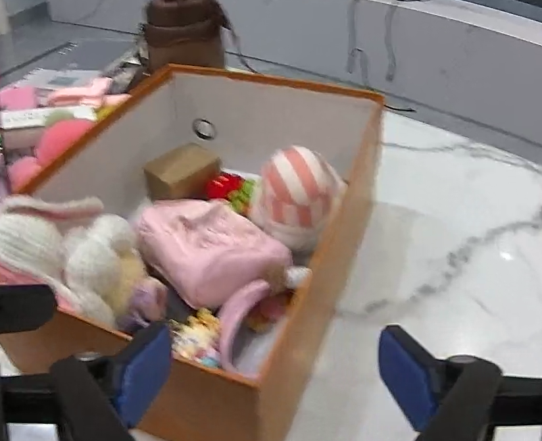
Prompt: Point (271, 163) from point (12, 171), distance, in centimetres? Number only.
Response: 28.9

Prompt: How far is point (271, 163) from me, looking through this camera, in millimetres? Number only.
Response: 346

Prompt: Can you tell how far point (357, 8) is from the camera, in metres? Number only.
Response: 1.420

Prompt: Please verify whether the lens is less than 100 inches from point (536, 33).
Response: Yes.

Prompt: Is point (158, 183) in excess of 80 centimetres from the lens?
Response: No.

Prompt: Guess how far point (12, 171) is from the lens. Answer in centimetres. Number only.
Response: 45.6

